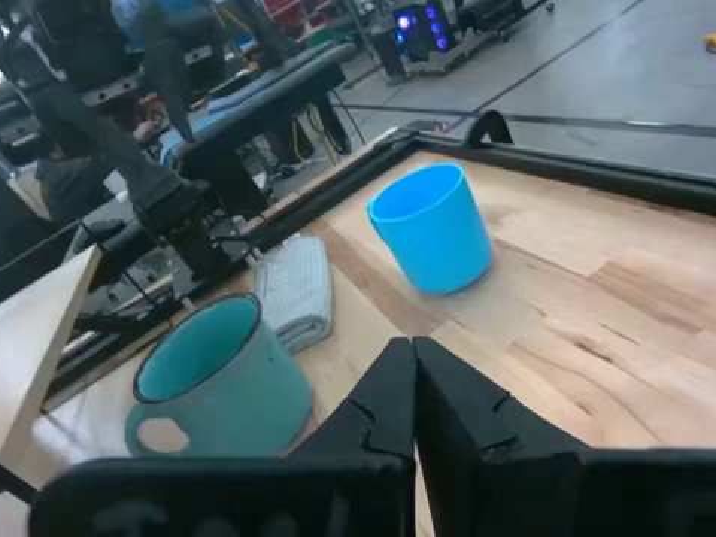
- Side offset from my fingertips to the teal mug seen at (221, 382), in inches? Digits only. Positive means left.
= 4.1
- Give me the fingertip distance to the blue mug seen at (424, 193). Report lengths in inches. Digits only.
= 14.0
- Looking down the gripper's axis, how far ahead of the tips is the teal mug seen at (221, 382), in inches? Digits only.
= 7.2
